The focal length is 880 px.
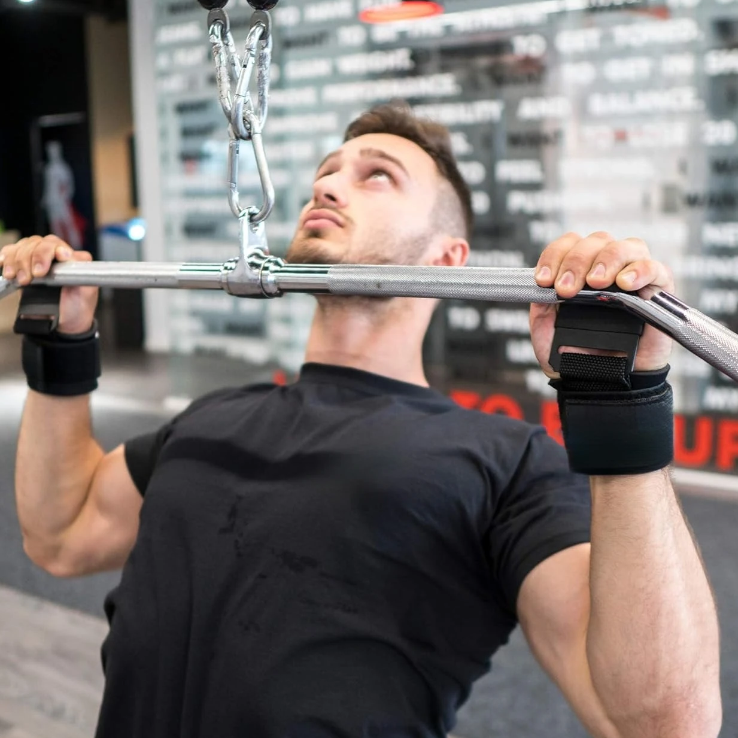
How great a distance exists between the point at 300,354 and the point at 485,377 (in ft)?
3.45

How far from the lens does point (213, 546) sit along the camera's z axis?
1.06 meters

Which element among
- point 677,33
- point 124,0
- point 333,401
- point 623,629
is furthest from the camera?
point 124,0

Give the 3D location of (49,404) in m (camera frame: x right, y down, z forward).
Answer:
(-0.48, 0.05, 1.30)

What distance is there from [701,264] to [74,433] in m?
2.82

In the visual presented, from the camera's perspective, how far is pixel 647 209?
11.6 ft

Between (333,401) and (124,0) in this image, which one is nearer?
(333,401)

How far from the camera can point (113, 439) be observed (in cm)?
440

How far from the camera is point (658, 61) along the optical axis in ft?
11.0

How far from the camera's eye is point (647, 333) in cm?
78

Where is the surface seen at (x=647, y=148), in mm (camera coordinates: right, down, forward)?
(1103, -874, 3478)

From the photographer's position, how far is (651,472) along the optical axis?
0.80 meters

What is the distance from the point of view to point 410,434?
110 centimetres

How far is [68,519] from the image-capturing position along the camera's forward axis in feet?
4.47

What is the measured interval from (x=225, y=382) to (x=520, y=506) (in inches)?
159

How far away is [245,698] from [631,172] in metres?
3.04

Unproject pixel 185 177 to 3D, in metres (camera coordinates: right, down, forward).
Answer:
(-1.06, -1.11, 5.00)

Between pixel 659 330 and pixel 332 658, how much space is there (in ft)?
1.67

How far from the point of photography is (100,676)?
2377 mm

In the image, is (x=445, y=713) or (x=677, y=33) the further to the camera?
(x=677, y=33)

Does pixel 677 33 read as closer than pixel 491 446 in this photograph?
No

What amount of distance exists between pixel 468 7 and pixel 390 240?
2757 millimetres

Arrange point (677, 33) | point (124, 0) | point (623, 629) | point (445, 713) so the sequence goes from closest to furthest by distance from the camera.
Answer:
point (623, 629)
point (445, 713)
point (677, 33)
point (124, 0)
